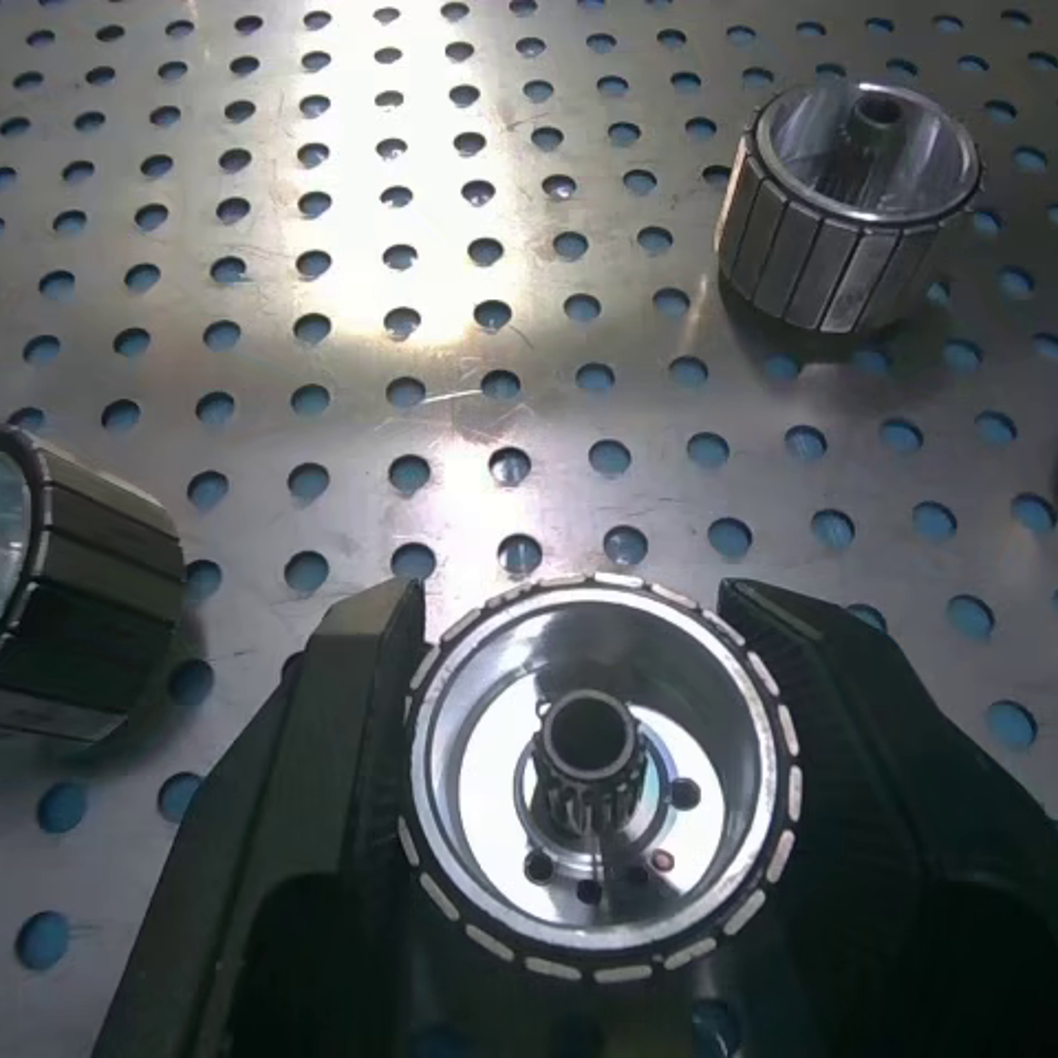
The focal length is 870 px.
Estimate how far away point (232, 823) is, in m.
0.069
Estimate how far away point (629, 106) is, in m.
0.180
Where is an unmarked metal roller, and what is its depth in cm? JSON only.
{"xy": [856, 175], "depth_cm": 13.8}
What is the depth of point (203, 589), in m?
0.129
